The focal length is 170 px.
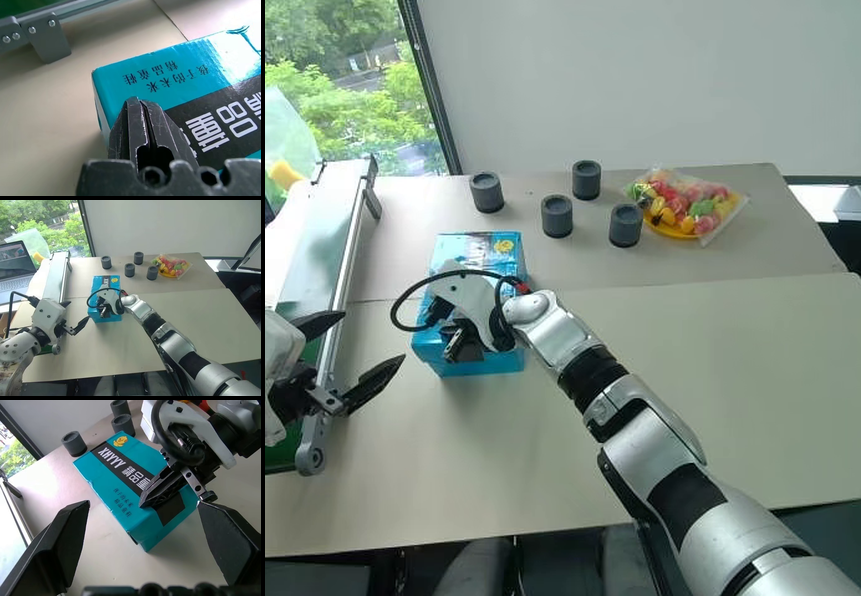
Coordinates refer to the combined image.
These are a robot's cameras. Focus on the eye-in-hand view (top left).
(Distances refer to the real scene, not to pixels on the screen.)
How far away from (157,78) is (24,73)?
0.19 metres

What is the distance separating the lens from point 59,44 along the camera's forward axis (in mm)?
213

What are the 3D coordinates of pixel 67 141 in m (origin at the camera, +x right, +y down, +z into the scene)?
(-0.067, 0.046, 0.176)

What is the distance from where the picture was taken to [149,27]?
10.68 inches

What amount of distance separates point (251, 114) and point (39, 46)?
8.88 inches

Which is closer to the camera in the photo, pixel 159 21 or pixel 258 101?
pixel 258 101

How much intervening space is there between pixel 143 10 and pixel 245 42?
19.5cm

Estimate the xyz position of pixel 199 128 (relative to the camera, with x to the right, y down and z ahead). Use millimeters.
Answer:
(44, 19, 108)

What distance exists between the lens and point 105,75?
0.12m

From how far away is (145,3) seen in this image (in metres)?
0.30

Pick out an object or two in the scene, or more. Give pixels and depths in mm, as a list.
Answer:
- black label (214, 123): 110 mm

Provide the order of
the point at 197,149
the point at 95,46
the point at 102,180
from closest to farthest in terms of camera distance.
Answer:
the point at 102,180
the point at 197,149
the point at 95,46

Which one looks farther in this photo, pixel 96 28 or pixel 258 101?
pixel 96 28

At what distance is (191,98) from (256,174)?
70mm

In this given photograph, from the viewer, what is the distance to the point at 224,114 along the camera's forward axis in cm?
11.3

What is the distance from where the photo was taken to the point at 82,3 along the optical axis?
197 mm

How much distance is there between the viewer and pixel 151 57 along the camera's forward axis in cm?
13.0

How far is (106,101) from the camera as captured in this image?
112 millimetres
